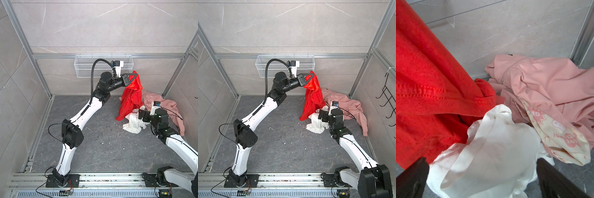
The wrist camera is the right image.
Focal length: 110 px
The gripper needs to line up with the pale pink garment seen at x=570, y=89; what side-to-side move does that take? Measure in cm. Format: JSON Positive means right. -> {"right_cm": 21.3}
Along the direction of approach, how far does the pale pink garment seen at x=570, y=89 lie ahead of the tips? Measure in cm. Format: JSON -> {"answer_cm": 18.3}
